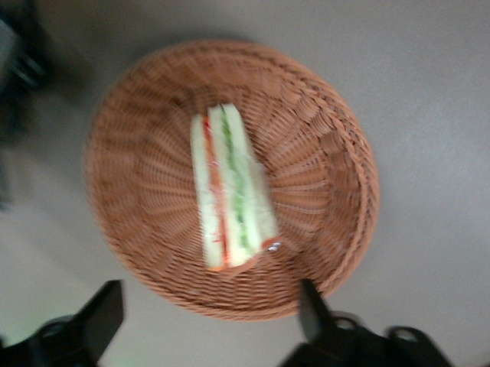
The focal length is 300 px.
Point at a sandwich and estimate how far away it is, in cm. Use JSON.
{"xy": [230, 198], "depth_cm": 25.6}
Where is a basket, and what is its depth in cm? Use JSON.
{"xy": [322, 152], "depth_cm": 29.5}
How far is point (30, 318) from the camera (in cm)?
48.6
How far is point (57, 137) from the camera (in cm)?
35.9
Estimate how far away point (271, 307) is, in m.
0.33
